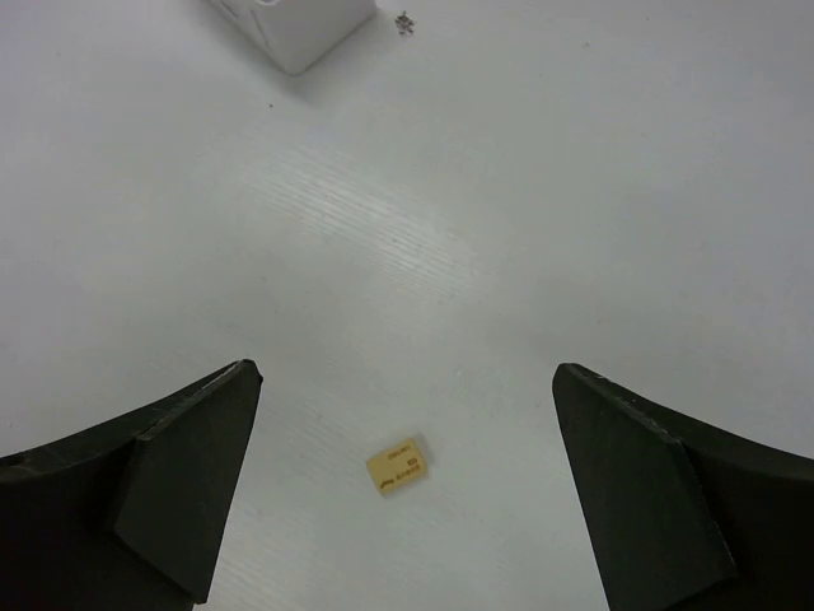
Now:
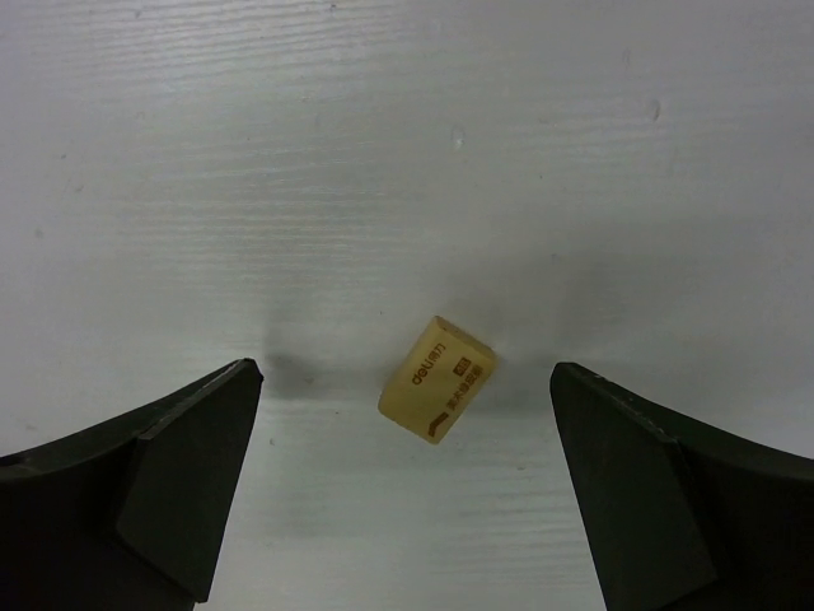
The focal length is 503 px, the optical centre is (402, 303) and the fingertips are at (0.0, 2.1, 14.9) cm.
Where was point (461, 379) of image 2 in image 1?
[408, 467]
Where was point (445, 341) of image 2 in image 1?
[412, 446]
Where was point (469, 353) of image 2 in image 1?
[418, 457]
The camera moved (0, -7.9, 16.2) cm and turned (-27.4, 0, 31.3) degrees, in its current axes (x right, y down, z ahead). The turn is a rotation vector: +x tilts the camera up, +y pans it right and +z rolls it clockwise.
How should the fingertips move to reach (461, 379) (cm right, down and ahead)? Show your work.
Same point in image 1: (408, 467)
Lens distortion: small
With the camera's turn undone = (408, 467) rotated by (27.4, 0, -31.3) degrees = (425, 206)
Shift in y = 206 − 379 = -173 px
Pixels from centre = 206 − 303 = -97 px
Depth = (focal length × move down − pixels from centre × move ahead) / shift = (503 × (-7.9) − (-97) × 16.2) / (-173) = (-3973.7 − (-1571.4)) / (-173) = -2402.3 / (-173) = 13.9 cm
Right of the camera = (x − centre x) × depth / focal length = (461 − 402) × 13.9 / 503 = 1.6 cm
Down from the camera = (y − centre y) × depth / focal length = (379 − 303) × 13.9 / 503 = 2.1 cm
From the fingertips = (right, down, depth) − fingertips = (1.6, 2.1, 13.9) − (0.0, 2.1, 14.9) = (1.6, 0.0, -1.0) cm
Between the fingers? yes
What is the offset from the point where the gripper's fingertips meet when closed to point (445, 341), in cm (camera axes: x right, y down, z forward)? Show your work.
Same point in image 1: (412, 446)
Lens distortion: small
With the camera's turn undone = (412, 446) rotated by (27.4, 0, -31.3) degrees = (419, 186)
Shift in y = 186 − 341 = -155 px
Pixels from centre = 186 − 303 = -117 px
Depth = (focal length × move down − pixels from centre × move ahead) / shift = (503 × (-7.9) − (-117) × 16.2) / (-155) = (-3973.7 − (-1895.4)) / (-155) = -2078.3 / (-155) = 13.4 cm
Right of the camera = (x − centre x) × depth / focal length = (445 − 402) × 13.4 / 503 = 1.1 cm
Down from the camera = (y − centre y) × depth / focal length = (341 − 303) × 13.4 / 503 = 1.0 cm
From the fingertips = (right, down, depth) − fingertips = (1.1, 1.0, 13.4) − (0.0, 2.1, 14.9) = (1.1, -1.1, -1.5) cm
Between the fingers? no
